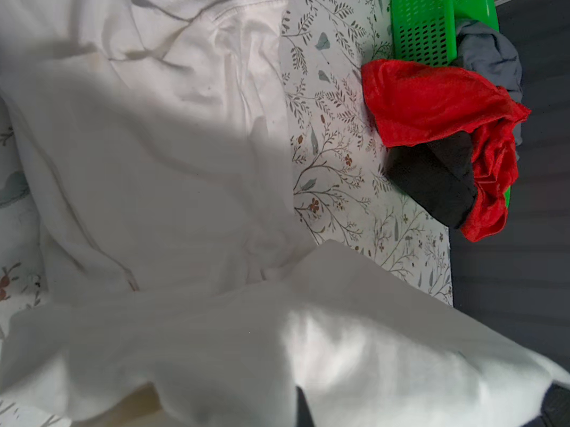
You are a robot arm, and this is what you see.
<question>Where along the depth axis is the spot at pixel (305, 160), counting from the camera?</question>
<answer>The depth of the spot at pixel (305, 160) is 384 mm.</answer>
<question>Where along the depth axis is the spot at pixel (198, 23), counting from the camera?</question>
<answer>The depth of the spot at pixel (198, 23) is 275 mm.</answer>
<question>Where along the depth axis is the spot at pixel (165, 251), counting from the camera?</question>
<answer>The depth of the spot at pixel (165, 251) is 245 mm.</answer>
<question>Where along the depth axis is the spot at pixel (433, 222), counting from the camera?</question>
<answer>The depth of the spot at pixel (433, 222) is 636 mm.</answer>
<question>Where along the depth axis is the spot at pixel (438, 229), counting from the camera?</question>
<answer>The depth of the spot at pixel (438, 229) is 655 mm.</answer>
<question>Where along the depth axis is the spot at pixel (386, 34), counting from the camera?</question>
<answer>The depth of the spot at pixel (386, 34) is 541 mm.</answer>
